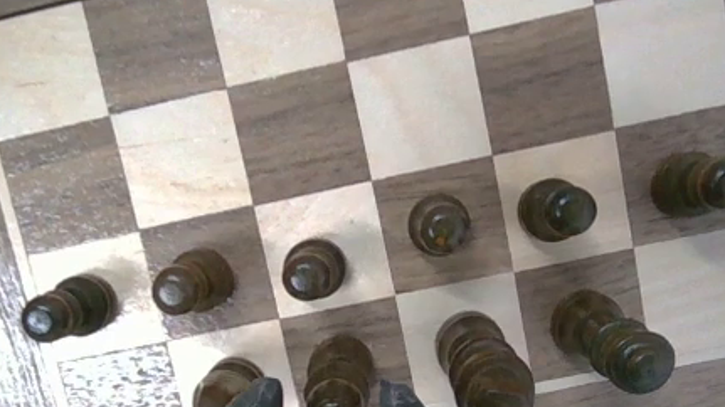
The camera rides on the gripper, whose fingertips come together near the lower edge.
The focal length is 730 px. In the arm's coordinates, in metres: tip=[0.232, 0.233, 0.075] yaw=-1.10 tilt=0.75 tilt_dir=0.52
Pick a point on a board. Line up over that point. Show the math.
Board: at (232, 108)
Going straight down, the gripper lands at: (332, 391)
Gap right in the image ≈ -0.027 m
Gap up in the image ≈ 0.063 m
Image right, in the arm's axes = (cos(yaw), sin(yaw)) = (cos(-1.10), sin(-1.10)) = (0.454, -0.891)
Image up, in the arm's axes = (-sin(yaw), cos(yaw)) = (0.891, 0.454)
Move = gap right · image right + gap up · image up = -0.027 · (0.454, -0.891) + 0.063 · (0.891, 0.454) = (0.044, 0.053) m
Target = tip + move = (0.232, 0.233) + (0.044, 0.053) = (0.276, 0.286) m
Length of the move = √(0.044² + 0.053²) = 0.069 m
Lined up before moving (within 0.02 m)? 0.069 ≥ 0.02, so no
